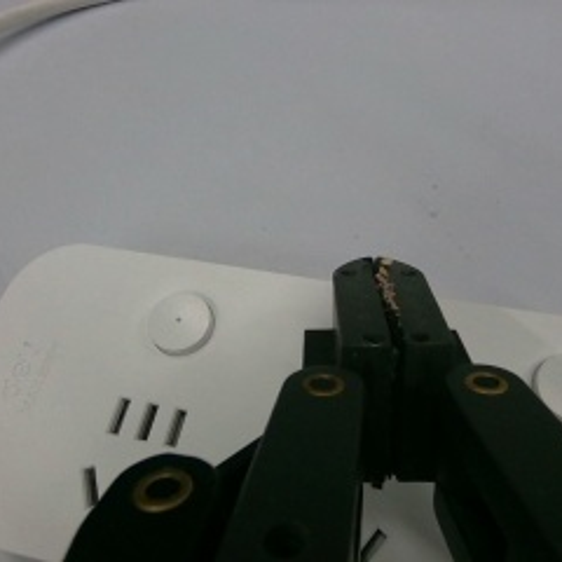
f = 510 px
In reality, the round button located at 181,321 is 0.014 m wide.
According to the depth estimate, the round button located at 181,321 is 0.113 m from the camera.
